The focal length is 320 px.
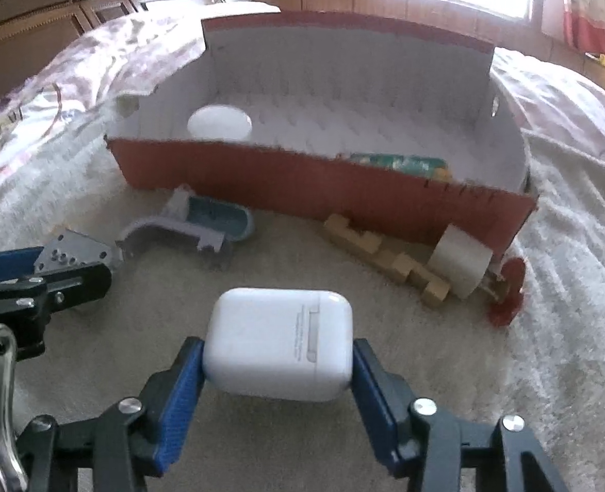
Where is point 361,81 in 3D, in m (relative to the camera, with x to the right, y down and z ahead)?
(0.058, -0.154, 0.265)

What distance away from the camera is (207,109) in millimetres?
181

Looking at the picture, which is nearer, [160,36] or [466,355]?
[466,355]

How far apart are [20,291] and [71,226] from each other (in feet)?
0.477

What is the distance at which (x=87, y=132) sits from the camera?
290mm

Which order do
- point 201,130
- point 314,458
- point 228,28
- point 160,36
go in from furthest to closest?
1. point 160,36
2. point 228,28
3. point 201,130
4. point 314,458

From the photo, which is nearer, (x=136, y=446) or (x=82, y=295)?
(x=136, y=446)

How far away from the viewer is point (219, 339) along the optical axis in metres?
0.104

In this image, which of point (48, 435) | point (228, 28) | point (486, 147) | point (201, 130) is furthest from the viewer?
point (228, 28)

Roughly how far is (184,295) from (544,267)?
222 mm

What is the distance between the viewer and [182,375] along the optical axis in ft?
0.286

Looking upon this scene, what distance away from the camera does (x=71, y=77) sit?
1.378 feet

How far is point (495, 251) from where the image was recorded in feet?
0.521

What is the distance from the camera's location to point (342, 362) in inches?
3.91

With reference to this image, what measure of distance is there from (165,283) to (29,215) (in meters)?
0.178

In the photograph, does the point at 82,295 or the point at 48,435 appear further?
the point at 82,295

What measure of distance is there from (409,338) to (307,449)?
70mm

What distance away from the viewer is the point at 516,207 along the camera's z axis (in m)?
0.133

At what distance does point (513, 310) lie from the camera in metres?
0.134

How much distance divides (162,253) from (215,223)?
0.131 ft

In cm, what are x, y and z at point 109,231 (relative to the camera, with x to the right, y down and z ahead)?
(-13.6, -1.2, 19.4)

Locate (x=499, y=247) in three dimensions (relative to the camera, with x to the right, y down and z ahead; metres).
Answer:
(0.113, -0.001, 0.155)

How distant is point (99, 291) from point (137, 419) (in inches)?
3.66
